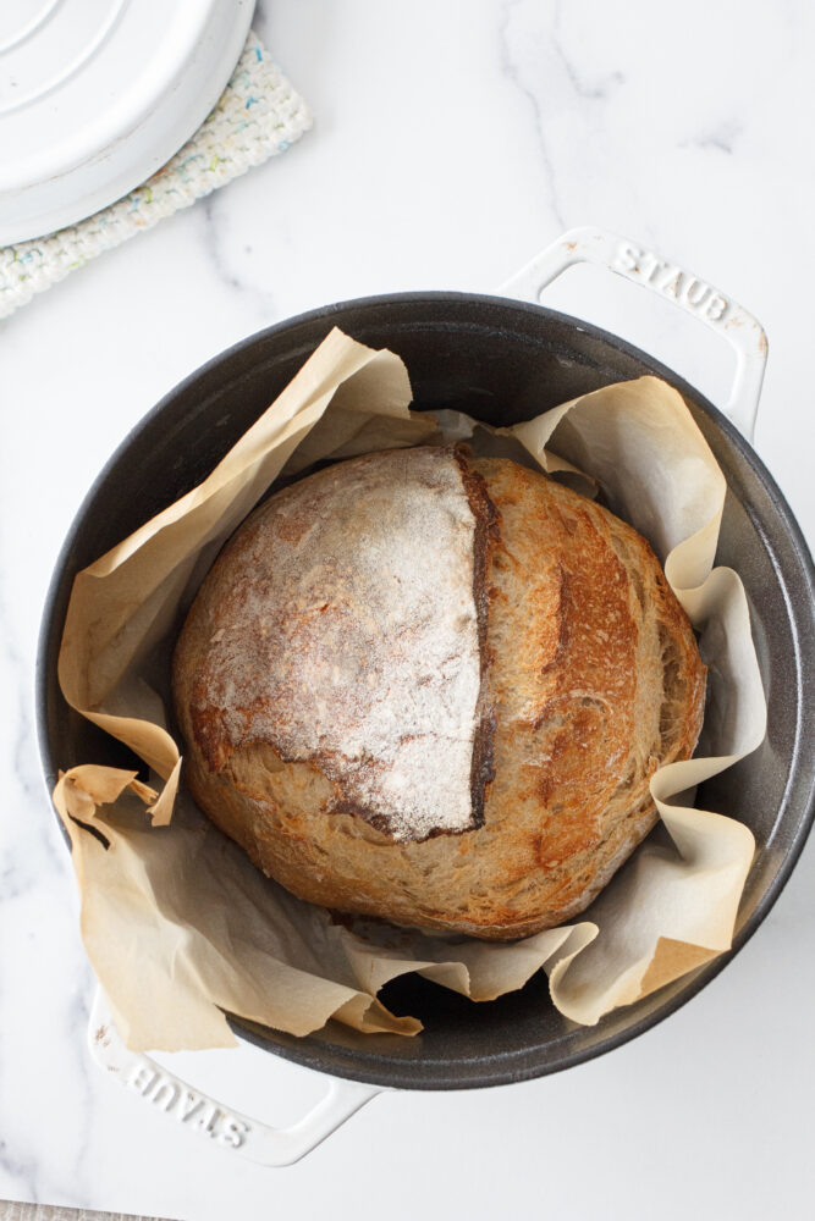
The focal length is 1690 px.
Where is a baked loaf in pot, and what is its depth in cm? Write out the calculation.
Location: (438, 691)
Opposite edges: (177, 651), (698, 731)
Size in pixels = √((698 - 177)² + (731 - 651)²) = 527 px
Actual size ≈ 17.4 cm
Depth = focal length × actual size / size in pixels = 1690 × 17.4 / 527 = 55.8 cm
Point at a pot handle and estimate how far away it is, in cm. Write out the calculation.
Location: (213, 1110)
Opposite edges: (91, 1054), (325, 1137)
Size in pixels = √((325 - 91)² + (1137 - 1054)²) = 248 px
Actual size ≈ 8.3 cm
Depth = focal length × actual size / size in pixels = 1690 × 8.3 / 248 = 56.6 cm
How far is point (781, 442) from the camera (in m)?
0.660
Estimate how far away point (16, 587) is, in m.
0.676
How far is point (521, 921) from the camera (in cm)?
57.6
